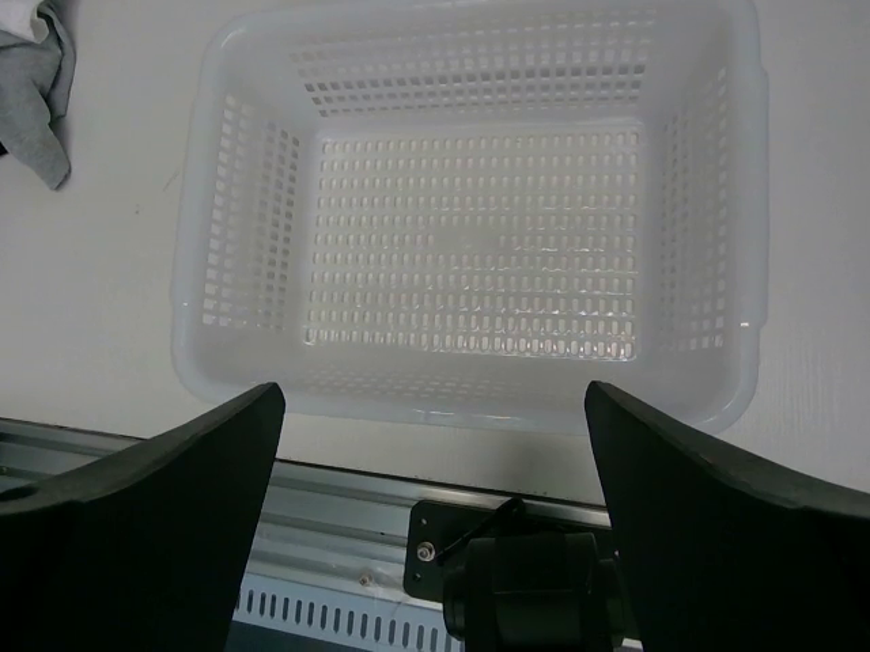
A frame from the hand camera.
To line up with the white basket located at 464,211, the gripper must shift right.
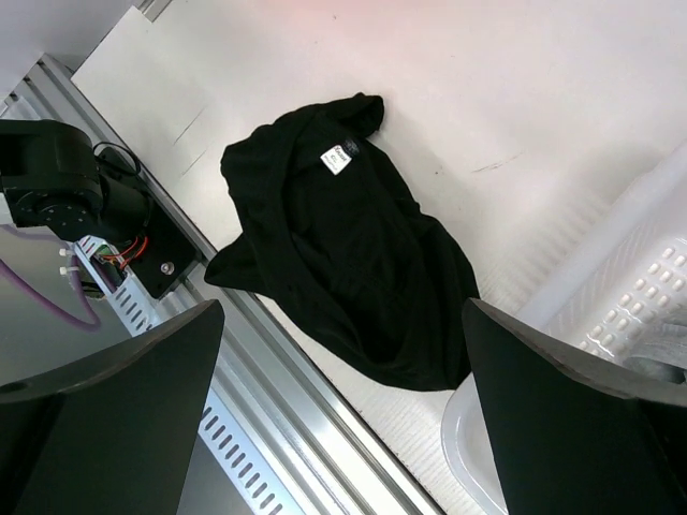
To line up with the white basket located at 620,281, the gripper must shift right.
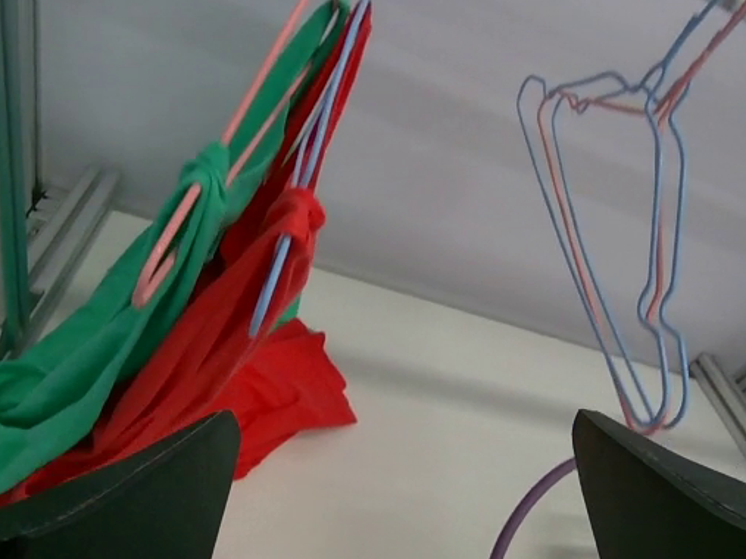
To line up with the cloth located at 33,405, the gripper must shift left.
